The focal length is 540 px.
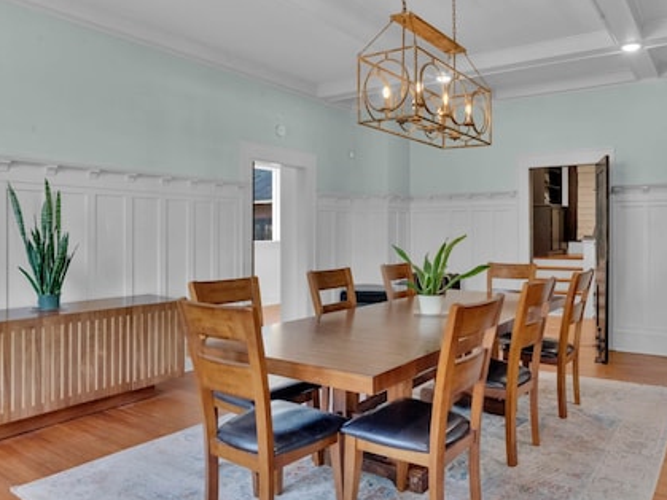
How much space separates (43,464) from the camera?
115 inches

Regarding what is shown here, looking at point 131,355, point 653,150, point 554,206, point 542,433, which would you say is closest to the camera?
point 542,433

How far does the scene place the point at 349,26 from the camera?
12.6 ft

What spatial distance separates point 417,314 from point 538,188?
5359 mm

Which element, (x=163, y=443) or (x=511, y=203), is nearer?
(x=163, y=443)

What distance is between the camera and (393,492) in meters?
2.38

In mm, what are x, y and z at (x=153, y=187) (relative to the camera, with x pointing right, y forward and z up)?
(-1367, 4385, 492)

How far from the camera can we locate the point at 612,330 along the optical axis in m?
5.01

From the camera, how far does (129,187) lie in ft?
13.9

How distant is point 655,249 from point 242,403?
13.9ft

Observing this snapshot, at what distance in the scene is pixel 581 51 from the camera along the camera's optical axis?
403 centimetres

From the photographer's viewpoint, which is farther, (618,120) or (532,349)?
(618,120)

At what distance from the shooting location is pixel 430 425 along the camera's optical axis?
1.96 m

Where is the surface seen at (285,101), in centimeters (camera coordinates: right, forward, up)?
(-45, 538, 147)

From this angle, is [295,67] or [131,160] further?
[295,67]

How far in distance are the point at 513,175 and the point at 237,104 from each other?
290 centimetres

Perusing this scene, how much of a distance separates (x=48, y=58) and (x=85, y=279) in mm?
1492

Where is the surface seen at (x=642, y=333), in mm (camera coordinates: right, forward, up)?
(2953, 4874, -802)

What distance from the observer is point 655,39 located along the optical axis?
3.69 m

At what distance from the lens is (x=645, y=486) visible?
232 centimetres

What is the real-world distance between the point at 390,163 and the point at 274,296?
2.58 meters

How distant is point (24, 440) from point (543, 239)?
22.5 feet

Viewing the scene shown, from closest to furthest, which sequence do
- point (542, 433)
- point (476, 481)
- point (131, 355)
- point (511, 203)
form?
point (476, 481) → point (542, 433) → point (131, 355) → point (511, 203)
